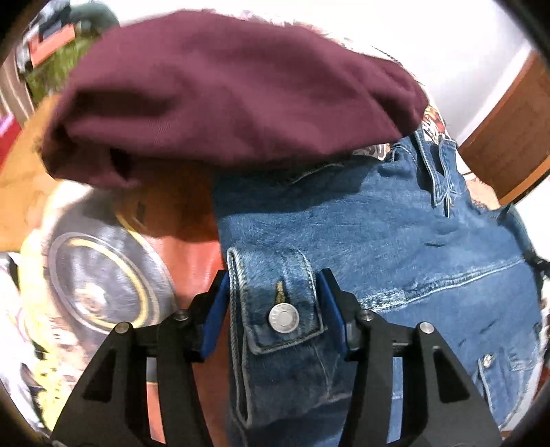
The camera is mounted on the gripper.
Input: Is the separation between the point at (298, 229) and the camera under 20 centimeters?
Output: Yes
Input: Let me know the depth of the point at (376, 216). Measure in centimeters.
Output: Estimated at 15.8 centimeters.
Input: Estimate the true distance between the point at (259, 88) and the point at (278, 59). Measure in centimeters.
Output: About 2.0 centimeters, straight-line.
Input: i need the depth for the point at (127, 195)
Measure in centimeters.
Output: 13.7 centimeters from the camera.
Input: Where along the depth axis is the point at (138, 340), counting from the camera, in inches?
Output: Approximately 2.4 inches.
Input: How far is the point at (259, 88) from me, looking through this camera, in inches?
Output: Its depth is about 3.1 inches.
